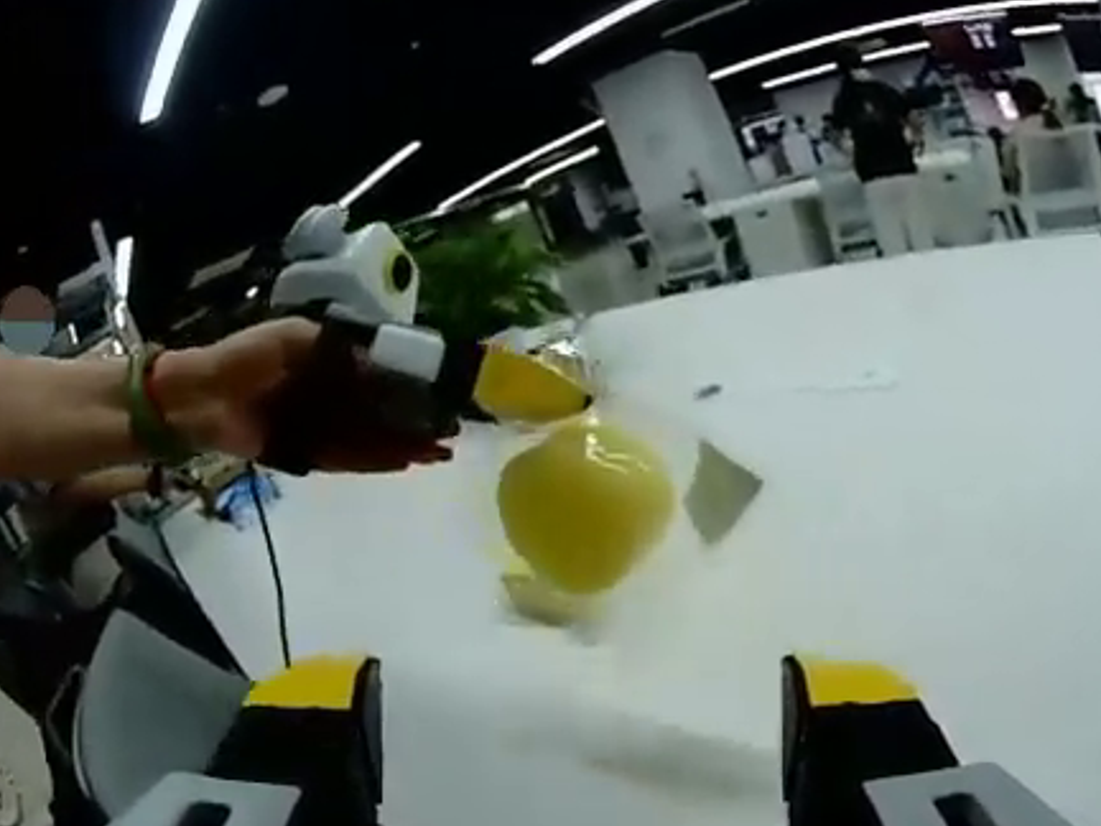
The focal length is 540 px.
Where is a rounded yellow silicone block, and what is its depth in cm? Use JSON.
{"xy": [584, 503], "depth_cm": 24.0}
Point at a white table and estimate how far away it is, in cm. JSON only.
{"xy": [1036, 488], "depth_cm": 29.4}
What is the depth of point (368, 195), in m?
5.14
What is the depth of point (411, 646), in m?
0.44
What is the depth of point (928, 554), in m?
0.30
